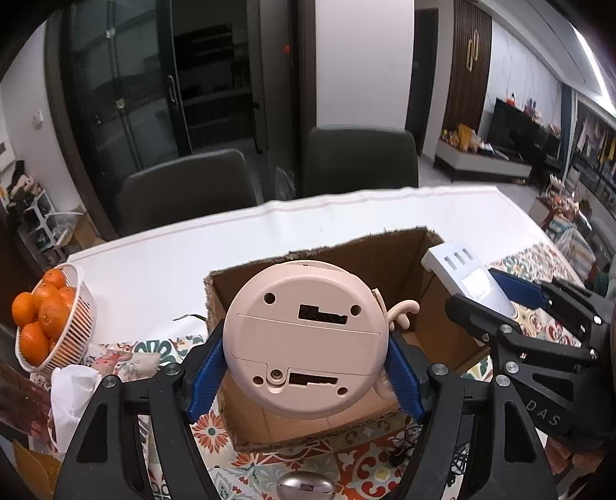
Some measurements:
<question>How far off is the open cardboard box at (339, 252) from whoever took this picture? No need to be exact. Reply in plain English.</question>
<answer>The estimated depth of the open cardboard box at (339, 252) from the camera is 21 cm.</answer>
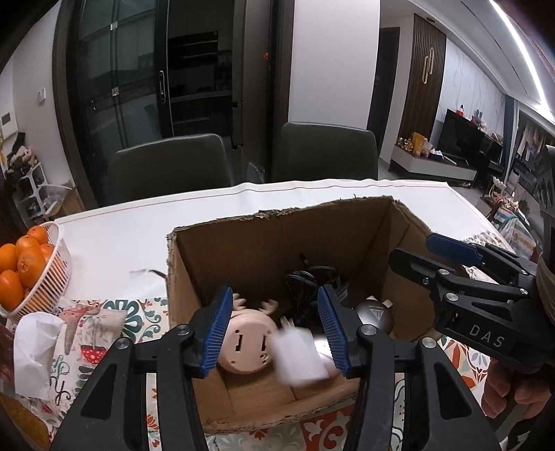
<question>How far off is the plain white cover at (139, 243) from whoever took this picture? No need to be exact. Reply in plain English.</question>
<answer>The estimated depth of the plain white cover at (139, 243) from the camera is 35 cm.</answer>
